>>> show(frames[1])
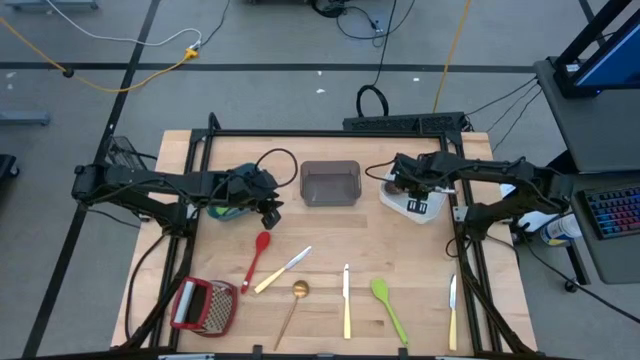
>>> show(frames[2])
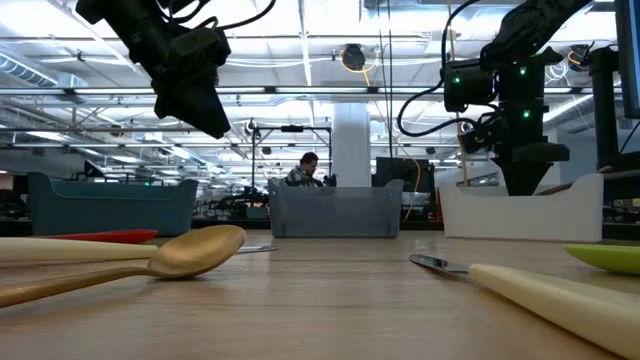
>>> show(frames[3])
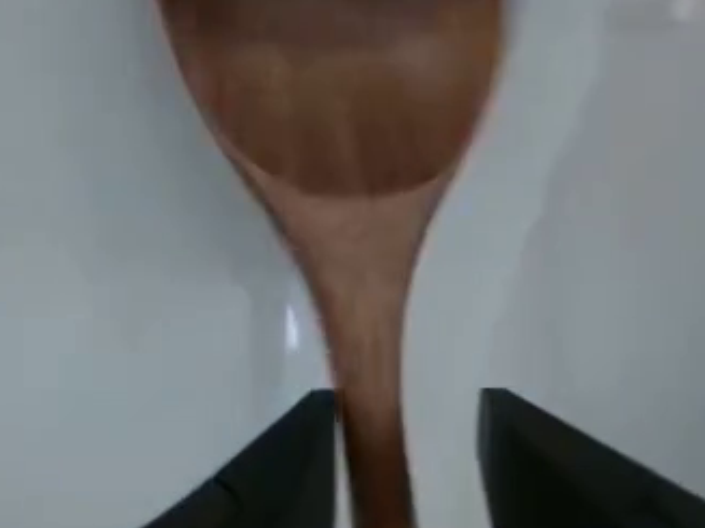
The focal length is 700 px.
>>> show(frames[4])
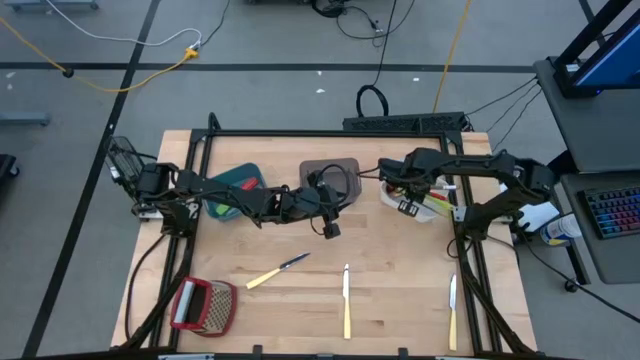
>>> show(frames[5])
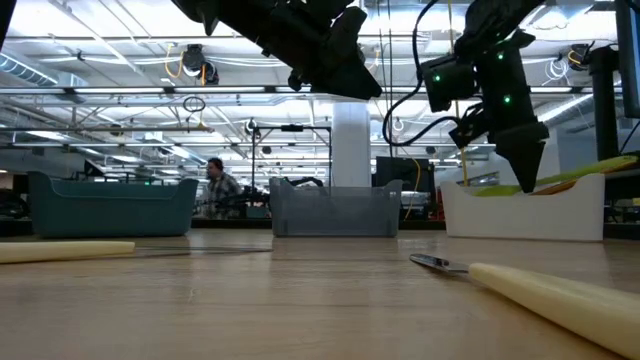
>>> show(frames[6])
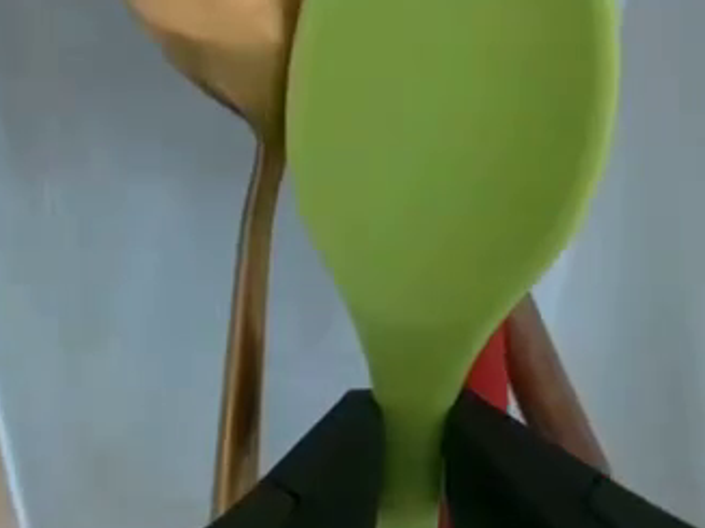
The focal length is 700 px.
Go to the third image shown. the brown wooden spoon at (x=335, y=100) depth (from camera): 4.0 in
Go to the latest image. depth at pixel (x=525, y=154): 3.6 in
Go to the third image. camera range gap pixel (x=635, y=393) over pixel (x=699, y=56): 1.0 in
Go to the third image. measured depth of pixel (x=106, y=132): 5.0 in
